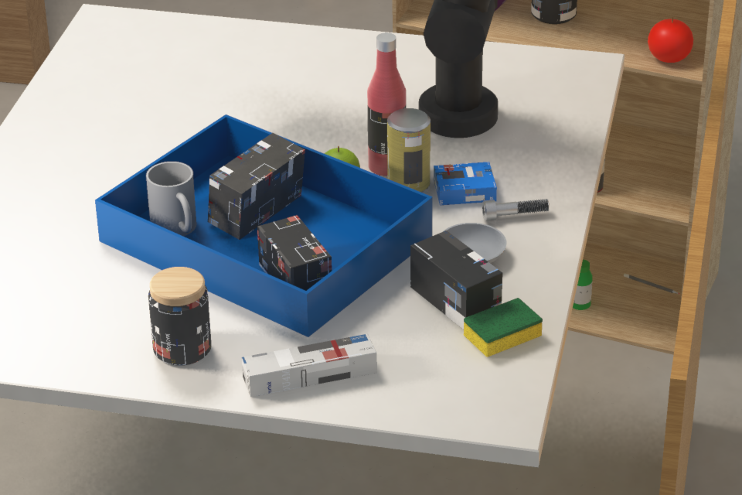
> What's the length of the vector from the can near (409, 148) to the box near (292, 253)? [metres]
Around 0.30 meters.
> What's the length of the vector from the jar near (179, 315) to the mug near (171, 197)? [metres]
Around 0.31 meters.
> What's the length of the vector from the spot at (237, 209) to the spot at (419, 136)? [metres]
Around 0.30 meters.
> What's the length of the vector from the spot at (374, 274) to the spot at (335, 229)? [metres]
Around 0.15 meters.
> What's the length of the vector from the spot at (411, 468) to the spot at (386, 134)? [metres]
Around 0.91 meters.
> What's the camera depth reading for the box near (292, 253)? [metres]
Around 2.89 meters.
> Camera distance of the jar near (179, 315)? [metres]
Around 2.75 meters.
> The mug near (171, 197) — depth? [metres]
Around 3.01 meters.
